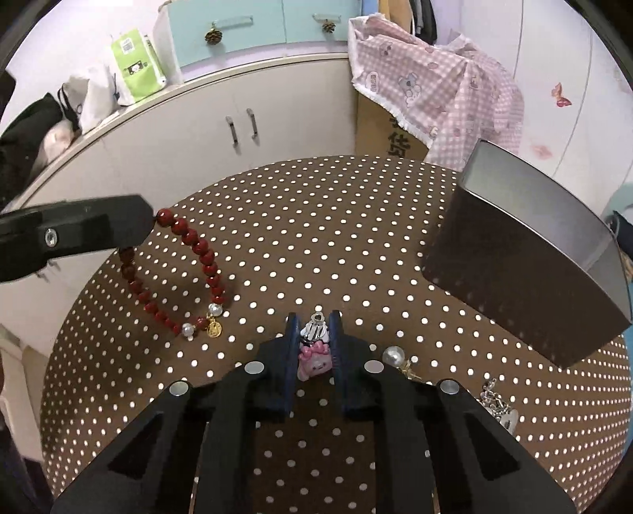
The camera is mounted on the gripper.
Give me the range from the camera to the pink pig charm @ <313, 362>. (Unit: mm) about 106mm
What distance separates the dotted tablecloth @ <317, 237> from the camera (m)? about 0.167m
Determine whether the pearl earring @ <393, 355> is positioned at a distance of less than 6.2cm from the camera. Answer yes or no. no
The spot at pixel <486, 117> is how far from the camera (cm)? about 55.8cm
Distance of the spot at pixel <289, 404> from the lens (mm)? about 69mm
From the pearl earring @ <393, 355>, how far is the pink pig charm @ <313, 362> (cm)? about 3.9cm
